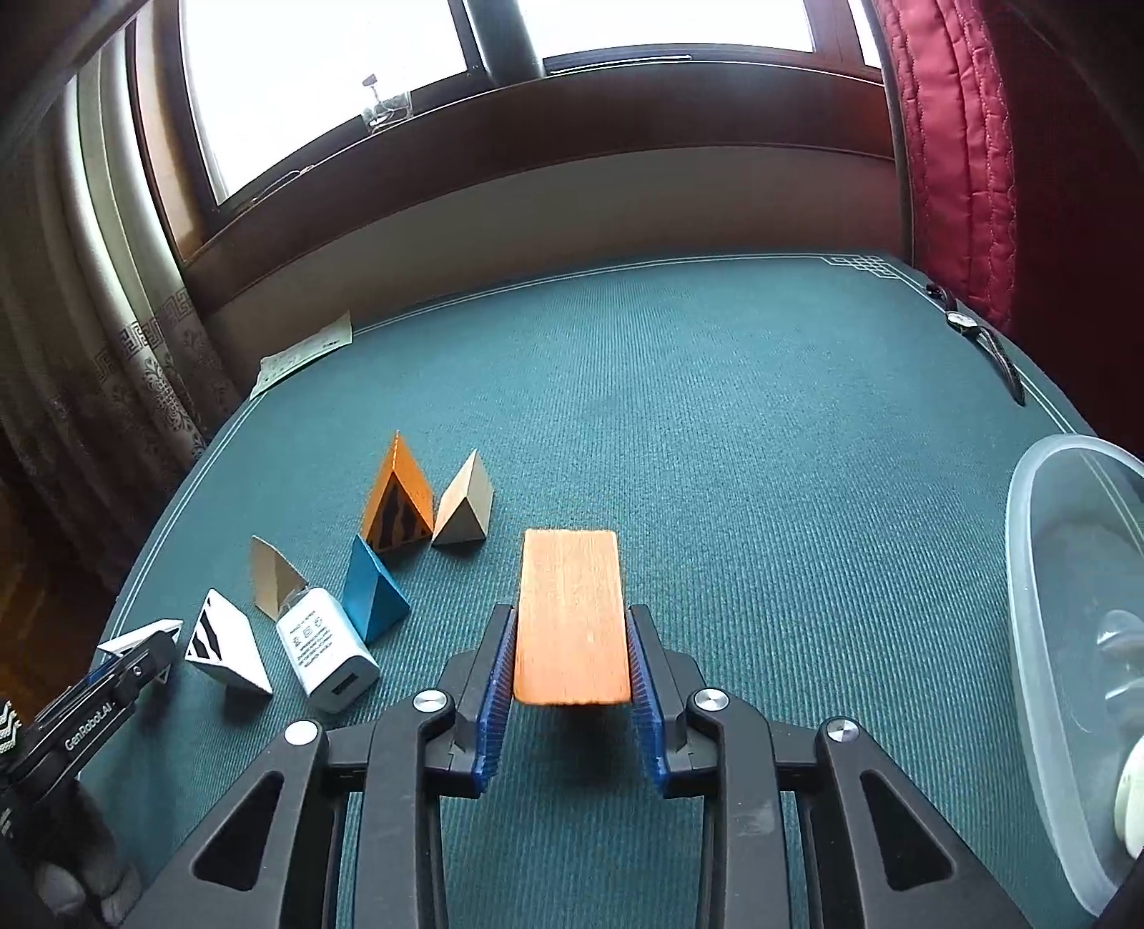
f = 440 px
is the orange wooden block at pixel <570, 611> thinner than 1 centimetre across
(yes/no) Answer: No
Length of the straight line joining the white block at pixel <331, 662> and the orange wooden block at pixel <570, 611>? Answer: 9.5 centimetres
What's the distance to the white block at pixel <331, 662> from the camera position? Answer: 13.4 centimetres
